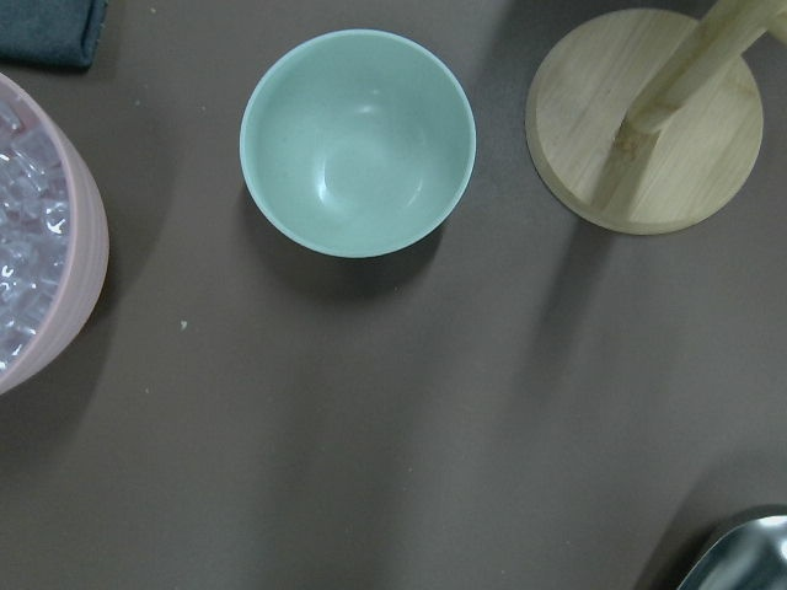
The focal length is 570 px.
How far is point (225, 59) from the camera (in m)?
0.39
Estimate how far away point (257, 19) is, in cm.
39.2
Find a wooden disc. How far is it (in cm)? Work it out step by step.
Pixel: (588, 80)
Edges: (553, 48), (731, 196)
Size in pixels = sqrt((731 - 553)^2 + (196 - 48)^2) = 231 px
True size ≈ 14.7 cm
Distance from the camera = focal length * true size / size in pixels = 570 * 14.7 / 231 = 36.3 cm
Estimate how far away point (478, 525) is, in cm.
35.1
